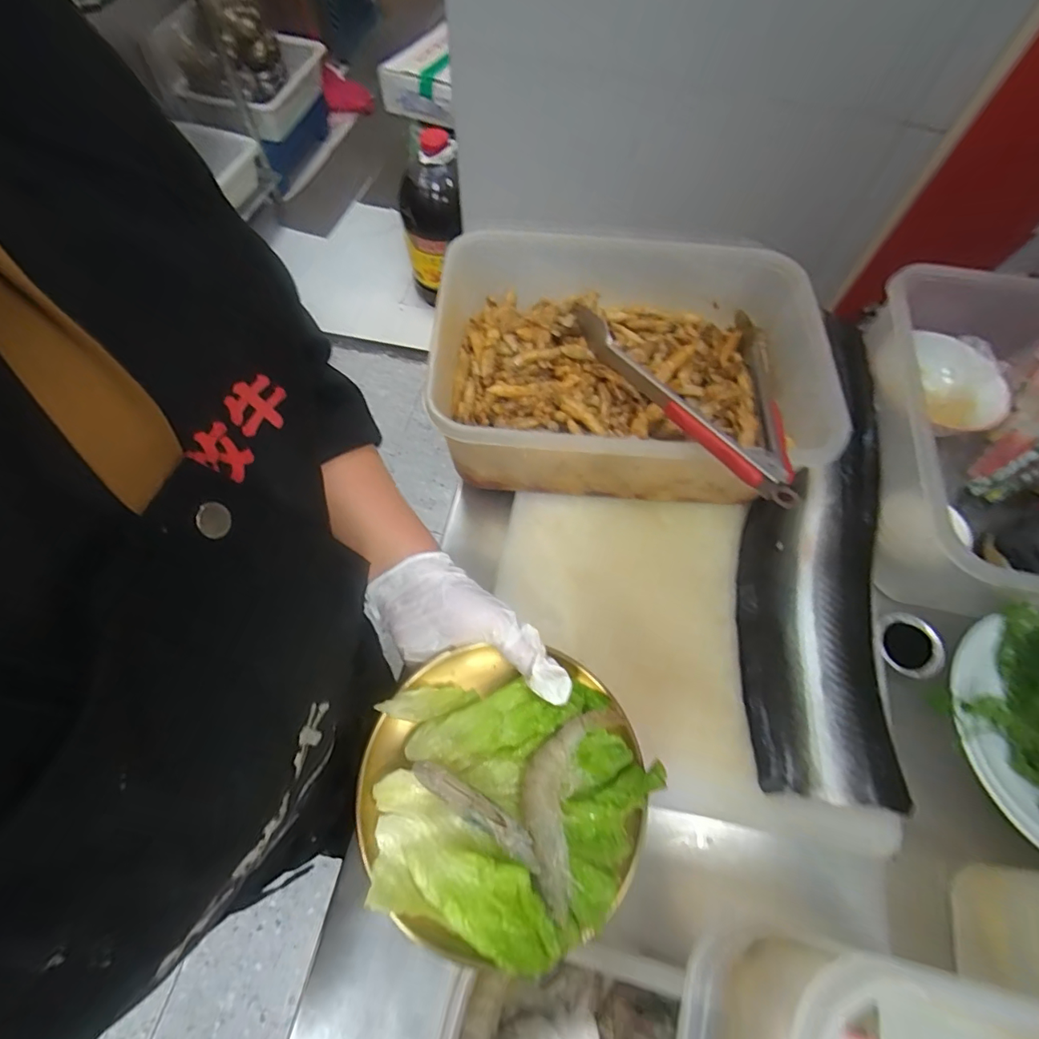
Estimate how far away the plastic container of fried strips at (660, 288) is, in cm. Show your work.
Endpoints: (426, 377), (847, 407)
True size: about 39.9 cm
Size in the image = sqrt((847 - 426)^2 + (407 - 377)^2) = 422 px
Focal length: about 500 px
Depth = focal length * true size / size in the image = 500 * 39.9 / 422 = 47.3 cm
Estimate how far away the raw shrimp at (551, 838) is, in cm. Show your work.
Endpoints: (609, 708), (554, 919)
True size: about 12.4 cm
Size in the image = sqrt((609 - 554)^2 + (919 - 708)^2) = 218 px
Depth = focal length * true size / size in the image = 500 * 12.4 / 218 = 28.4 cm
